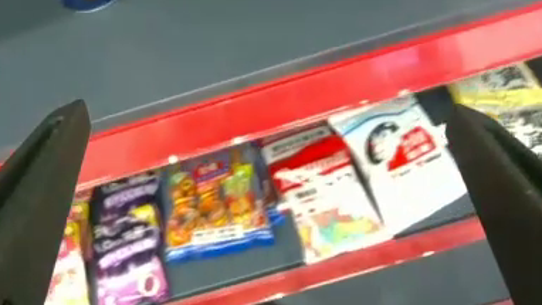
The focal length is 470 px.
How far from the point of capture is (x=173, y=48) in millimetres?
366

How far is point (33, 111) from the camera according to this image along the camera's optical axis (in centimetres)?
35.5

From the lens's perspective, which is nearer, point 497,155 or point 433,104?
point 497,155

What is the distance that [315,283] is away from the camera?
699 millimetres

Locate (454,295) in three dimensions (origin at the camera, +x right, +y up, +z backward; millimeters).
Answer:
(388, -305, -1027)

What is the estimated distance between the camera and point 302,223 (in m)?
0.696

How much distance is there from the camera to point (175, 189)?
739 mm

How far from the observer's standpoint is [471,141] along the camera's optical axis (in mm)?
115

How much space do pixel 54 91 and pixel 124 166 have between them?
0.298 feet

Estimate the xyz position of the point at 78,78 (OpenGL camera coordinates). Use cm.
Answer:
(-15.7, 6.0, -36.7)

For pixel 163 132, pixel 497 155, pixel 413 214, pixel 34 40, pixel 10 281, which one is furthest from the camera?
pixel 413 214

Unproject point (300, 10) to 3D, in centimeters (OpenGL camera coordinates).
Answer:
(2.2, 11.1, -36.5)

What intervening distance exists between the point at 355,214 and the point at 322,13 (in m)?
0.397

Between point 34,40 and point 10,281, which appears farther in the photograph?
point 34,40

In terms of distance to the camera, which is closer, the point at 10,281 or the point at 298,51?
the point at 10,281

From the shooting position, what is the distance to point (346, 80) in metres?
0.340

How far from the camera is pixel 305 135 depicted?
2.508 feet

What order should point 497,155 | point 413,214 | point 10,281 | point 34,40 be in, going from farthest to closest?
1. point 413,214
2. point 34,40
3. point 497,155
4. point 10,281

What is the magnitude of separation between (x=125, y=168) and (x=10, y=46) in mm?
184

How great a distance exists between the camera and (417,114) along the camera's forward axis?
0.732 m

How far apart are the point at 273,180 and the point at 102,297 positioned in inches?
12.32

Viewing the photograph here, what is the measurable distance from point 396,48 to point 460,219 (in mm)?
436

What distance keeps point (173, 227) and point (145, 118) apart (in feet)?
1.320
